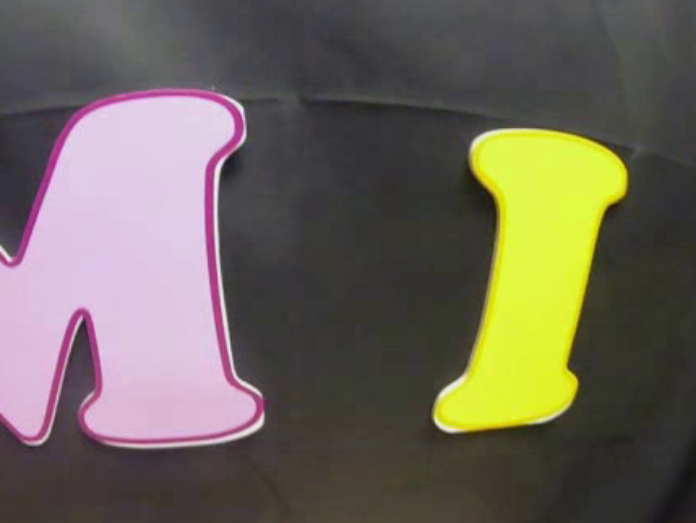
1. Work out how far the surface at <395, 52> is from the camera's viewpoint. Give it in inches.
14.3 in.
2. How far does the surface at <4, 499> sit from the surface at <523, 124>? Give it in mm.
588 mm.
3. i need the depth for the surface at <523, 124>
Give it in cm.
40.0 cm.
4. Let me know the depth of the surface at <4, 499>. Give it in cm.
34.9 cm.
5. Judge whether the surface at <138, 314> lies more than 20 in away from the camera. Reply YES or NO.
NO.
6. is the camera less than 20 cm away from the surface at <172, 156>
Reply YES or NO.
NO.
